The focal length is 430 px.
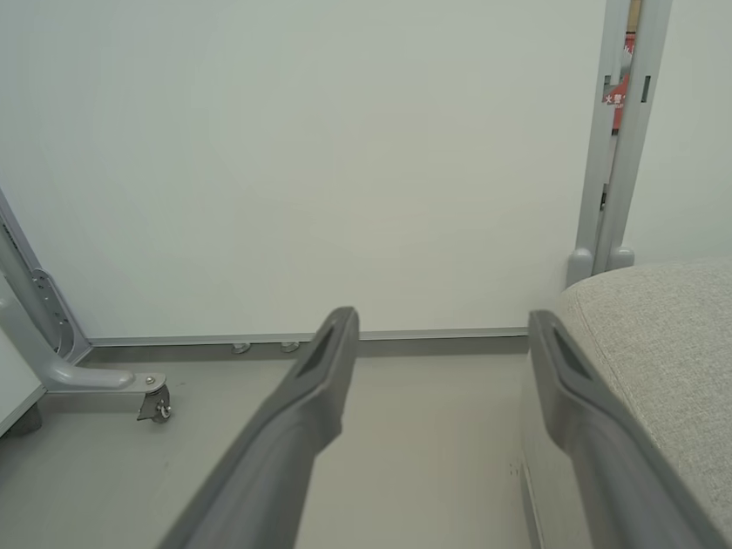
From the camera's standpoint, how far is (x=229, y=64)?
2.065ft

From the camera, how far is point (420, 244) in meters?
0.716

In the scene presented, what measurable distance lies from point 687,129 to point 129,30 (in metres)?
0.801

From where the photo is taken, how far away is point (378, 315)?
79.8 cm

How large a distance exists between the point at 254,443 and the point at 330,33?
2.050 ft

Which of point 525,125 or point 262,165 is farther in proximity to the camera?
point 262,165

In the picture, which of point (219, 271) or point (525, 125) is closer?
point (525, 125)

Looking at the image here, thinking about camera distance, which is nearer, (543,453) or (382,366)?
(543,453)

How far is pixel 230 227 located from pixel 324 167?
0.647ft

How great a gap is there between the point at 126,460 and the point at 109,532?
12.7cm

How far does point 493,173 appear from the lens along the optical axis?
64.3 cm

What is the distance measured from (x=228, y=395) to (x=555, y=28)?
0.803m

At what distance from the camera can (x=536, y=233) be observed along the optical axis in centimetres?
67.7

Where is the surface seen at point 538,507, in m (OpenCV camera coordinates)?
(0.173, 0.236, 0.405)

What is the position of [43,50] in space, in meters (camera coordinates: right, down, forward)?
(-0.454, -0.317, 0.656)

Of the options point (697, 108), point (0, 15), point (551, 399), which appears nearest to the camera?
point (551, 399)

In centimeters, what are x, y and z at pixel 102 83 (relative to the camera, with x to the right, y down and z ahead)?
(-37.8, -27.6, 66.9)

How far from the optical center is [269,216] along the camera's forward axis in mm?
733

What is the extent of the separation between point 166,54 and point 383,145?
1.062 feet

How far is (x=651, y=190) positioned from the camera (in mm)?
613

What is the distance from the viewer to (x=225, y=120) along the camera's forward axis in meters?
0.669

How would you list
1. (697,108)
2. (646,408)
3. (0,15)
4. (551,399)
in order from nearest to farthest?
(551,399) < (646,408) < (697,108) < (0,15)

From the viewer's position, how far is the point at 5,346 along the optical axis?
74.4 centimetres
